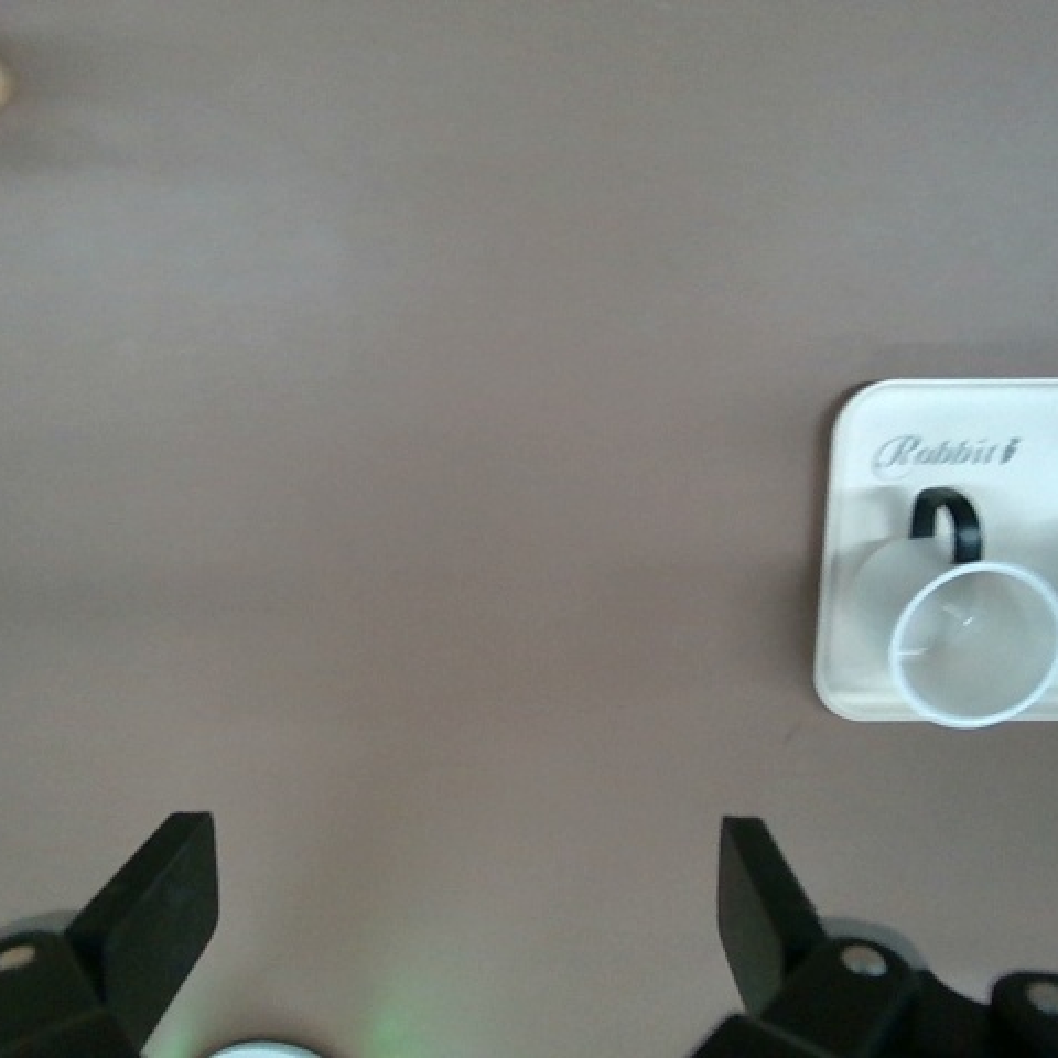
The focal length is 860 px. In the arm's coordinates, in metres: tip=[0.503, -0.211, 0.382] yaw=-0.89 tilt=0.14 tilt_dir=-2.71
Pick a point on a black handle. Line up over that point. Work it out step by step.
Black handle: pixel (937, 497)
Where the gripper would land: (524, 502)
Gap right in the image ≈ 0.238 m
Gap up in the image ≈ 0.008 m
Image right, in the arm's axes = (cos(yaw), sin(yaw)) = (cos(-0.89), sin(-0.89)) = (0.629, -0.777)
Image up, in the arm's axes = (-sin(yaw), cos(yaw)) = (0.777, 0.629)
Move = gap right × image right + gap up × image up = 0.238 × (0.629, -0.777) + 0.008 × (0.777, 0.629) = (0.156, -0.180) m
Target = tip + move = (0.503, -0.211) + (0.156, -0.180) = (0.659, -0.391) m
Distance to move = √(0.156² + (-0.180)²) = 0.238 m
Lined up before moving (within 0.02 m)? 0.238 ≥ 0.02, so no
